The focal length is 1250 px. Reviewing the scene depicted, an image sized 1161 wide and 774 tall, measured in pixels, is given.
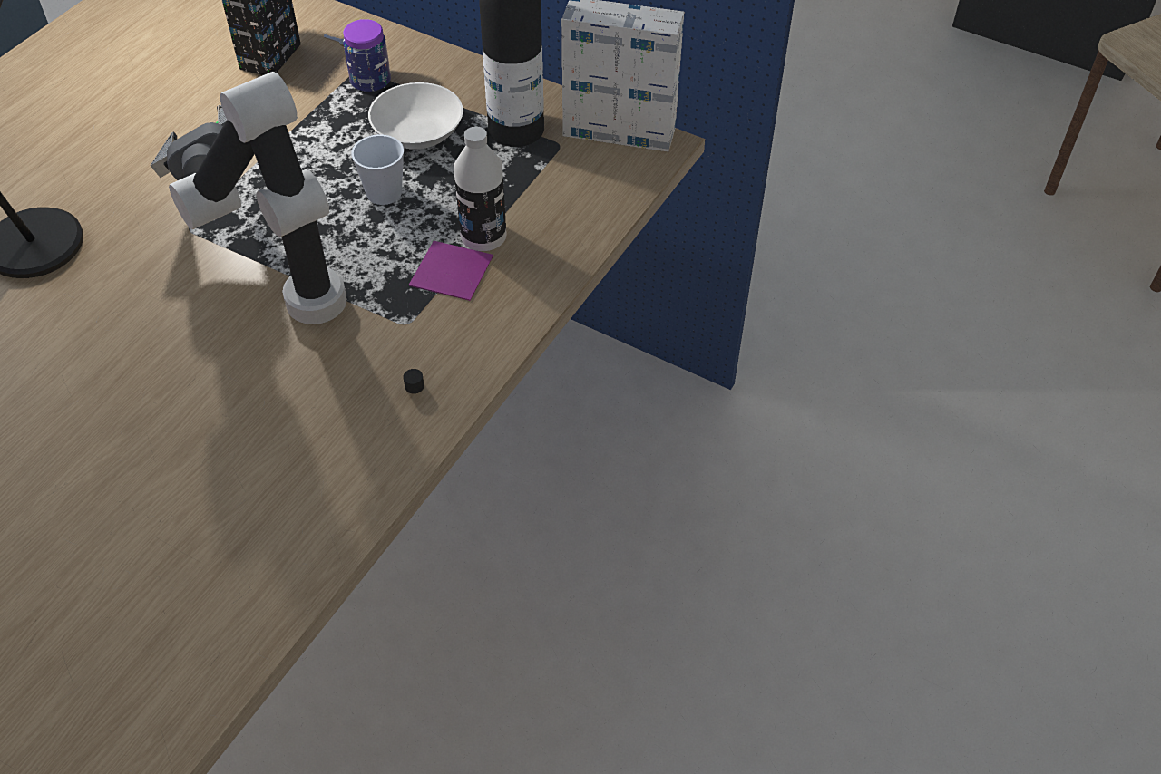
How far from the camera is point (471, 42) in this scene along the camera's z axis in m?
2.465

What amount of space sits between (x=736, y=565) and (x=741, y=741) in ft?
1.220

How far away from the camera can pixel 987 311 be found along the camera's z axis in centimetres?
294.9

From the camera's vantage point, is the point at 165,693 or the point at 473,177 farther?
the point at 473,177

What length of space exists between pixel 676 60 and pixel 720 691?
1.180 metres

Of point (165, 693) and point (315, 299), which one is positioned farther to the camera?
point (315, 299)

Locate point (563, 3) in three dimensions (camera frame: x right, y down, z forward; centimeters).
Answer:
(-3.0, -69.6, 227.0)

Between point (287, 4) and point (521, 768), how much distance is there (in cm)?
137.5

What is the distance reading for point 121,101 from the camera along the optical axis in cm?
200.4

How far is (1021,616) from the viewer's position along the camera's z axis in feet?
8.023

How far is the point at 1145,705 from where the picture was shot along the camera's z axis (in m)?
2.330

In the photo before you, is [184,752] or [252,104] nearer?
[184,752]

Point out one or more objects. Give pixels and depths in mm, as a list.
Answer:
- jar (366, 55): 1959 mm
- box (620, 72): 1835 mm

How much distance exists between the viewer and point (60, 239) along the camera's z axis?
5.846 ft

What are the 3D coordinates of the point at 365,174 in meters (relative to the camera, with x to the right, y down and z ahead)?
(-0.310, -0.306, 1.802)

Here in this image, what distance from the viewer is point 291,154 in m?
1.532

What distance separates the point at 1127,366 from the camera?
2.844 meters

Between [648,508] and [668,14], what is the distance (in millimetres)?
1128
